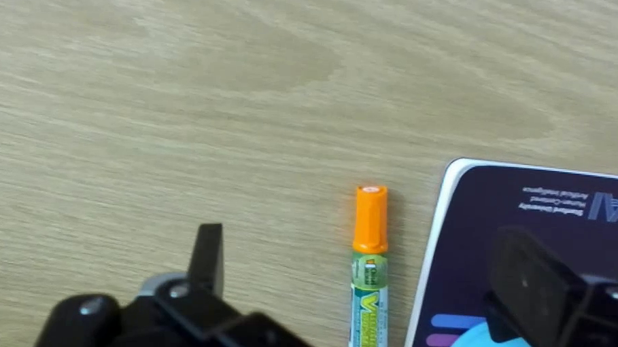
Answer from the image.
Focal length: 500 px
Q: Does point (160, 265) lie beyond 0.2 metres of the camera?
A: yes
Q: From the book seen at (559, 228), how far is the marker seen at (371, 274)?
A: Roughly 0.113 metres.
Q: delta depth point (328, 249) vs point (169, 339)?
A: About 0.186 metres.
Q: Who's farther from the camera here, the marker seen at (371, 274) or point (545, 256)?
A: The marker seen at (371, 274), it's more distant.
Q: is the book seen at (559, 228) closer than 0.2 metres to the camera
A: no
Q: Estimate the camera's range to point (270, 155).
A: Approximately 0.275 metres.
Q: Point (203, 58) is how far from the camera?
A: The depth is 0.256 metres.
